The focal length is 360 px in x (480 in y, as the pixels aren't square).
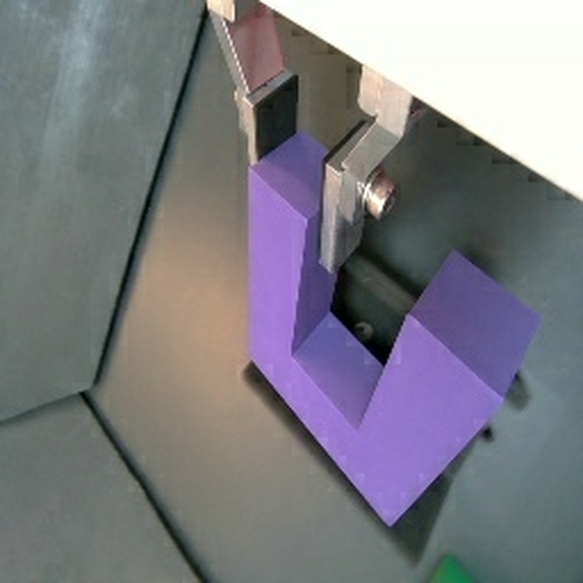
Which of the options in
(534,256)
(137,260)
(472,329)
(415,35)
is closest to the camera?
(415,35)

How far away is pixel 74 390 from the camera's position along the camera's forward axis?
0.329 m

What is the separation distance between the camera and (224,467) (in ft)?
0.893

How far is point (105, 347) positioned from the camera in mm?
334

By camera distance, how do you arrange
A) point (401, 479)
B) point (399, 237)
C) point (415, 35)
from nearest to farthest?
point (415, 35), point (401, 479), point (399, 237)

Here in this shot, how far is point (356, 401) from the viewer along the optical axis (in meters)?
0.163

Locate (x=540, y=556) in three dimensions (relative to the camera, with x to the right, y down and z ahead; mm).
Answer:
(130, 102, 180)

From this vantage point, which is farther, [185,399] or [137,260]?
[137,260]

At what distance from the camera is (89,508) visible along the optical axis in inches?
11.81

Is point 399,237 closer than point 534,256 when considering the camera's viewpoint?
No

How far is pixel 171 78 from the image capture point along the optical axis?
0.268m

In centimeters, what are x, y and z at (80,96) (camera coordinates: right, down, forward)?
(-15.1, -10.8, 26.0)

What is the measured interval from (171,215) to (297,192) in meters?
0.189

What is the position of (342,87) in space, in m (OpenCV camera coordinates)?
(0.036, -0.095, 0.220)

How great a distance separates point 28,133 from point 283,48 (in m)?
0.194

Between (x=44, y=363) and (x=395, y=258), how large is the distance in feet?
1.012

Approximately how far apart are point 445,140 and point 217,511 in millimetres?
252

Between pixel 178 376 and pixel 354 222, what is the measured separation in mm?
219

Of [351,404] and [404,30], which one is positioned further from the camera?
[351,404]

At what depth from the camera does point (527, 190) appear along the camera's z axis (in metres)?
0.177

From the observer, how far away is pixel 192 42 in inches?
10.39

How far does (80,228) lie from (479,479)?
311mm

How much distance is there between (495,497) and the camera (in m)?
0.188
